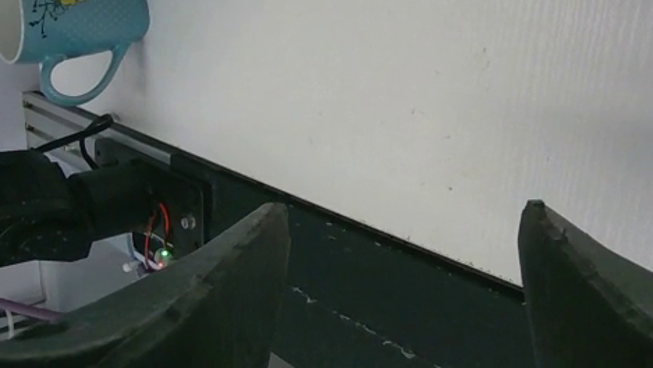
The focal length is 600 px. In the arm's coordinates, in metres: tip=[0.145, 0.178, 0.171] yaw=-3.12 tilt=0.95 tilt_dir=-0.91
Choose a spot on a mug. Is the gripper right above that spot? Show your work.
Mug: pixel (66, 9)
Where the gripper would land: (633, 130)
Offset right in the image ≈ -0.408 m
Offset up in the image ≈ 0.065 m
Image right, in the arm's axes = (cos(yaw), sin(yaw)) = (cos(-3.12), sin(-3.12)) = (-1.000, -0.022)
Image up, in the arm's axes = (-sin(yaw), cos(yaw)) = (0.022, -1.000)
Move = offset right × image right + offset up × image up = -0.408 × (-1.000, -0.022) + 0.065 × (0.022, -1.000) = (0.409, -0.056) m
New position = tip + move = (0.145, 0.178) + (0.409, -0.056) = (0.554, 0.122) m
Distance to move = √(0.409² + (-0.056)²) = 0.413 m
Lined up (within 0.02 m)? 0.413 ≥ 0.02, so no
